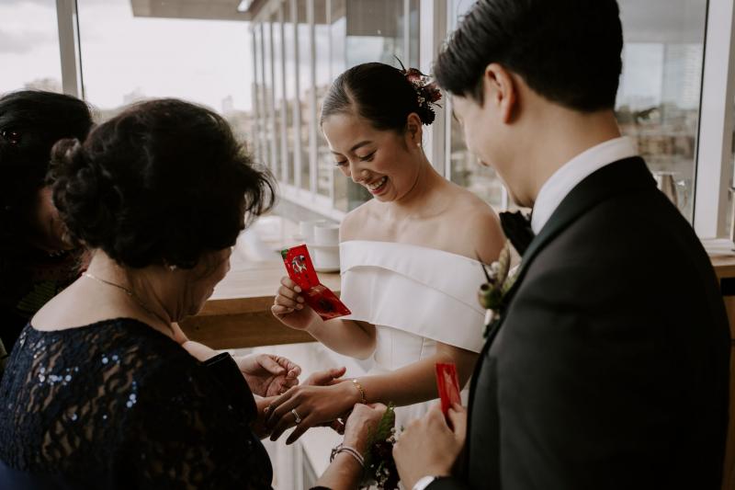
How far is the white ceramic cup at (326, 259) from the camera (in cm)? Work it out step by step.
Opposite edges: (310, 255), (339, 255)
Real size ≈ 13.2 cm
Apparent size = 339 - 310 = 29 px
Focal length ≈ 600 px
Distance = focal length * real size / apparent size = 600 * 13.2 / 29 = 273.1 cm
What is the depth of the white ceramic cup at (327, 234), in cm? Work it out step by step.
Opposite edges: (313, 234), (338, 234)
Real size ≈ 11.7 cm
Apparent size = 338 - 313 = 25 px
Distance = focal length * real size / apparent size = 600 * 11.7 / 25 = 280.8 cm
